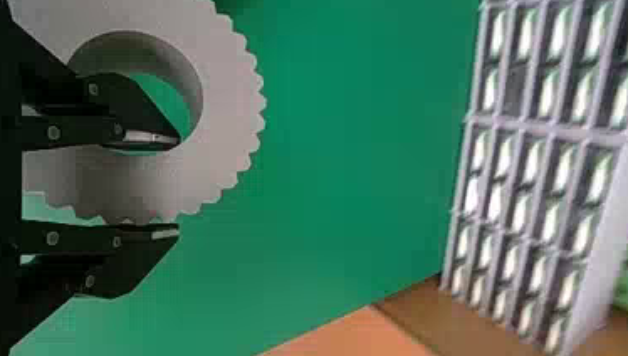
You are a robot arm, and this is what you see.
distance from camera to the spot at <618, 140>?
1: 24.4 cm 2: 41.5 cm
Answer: 2: 41.5 cm
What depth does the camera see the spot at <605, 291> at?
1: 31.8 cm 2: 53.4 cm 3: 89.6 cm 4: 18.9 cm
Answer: 2: 53.4 cm
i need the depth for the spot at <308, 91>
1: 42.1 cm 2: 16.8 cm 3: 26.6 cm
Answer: 1: 42.1 cm
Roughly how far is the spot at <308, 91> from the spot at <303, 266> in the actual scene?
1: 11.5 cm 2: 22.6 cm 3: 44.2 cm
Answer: 2: 22.6 cm
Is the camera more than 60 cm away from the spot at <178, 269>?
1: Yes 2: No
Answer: 2: No
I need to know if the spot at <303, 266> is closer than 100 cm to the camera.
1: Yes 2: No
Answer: 1: Yes
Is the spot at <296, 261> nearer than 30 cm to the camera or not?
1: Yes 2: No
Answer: 2: No
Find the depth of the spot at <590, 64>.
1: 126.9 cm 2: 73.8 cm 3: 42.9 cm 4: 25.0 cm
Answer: 3: 42.9 cm
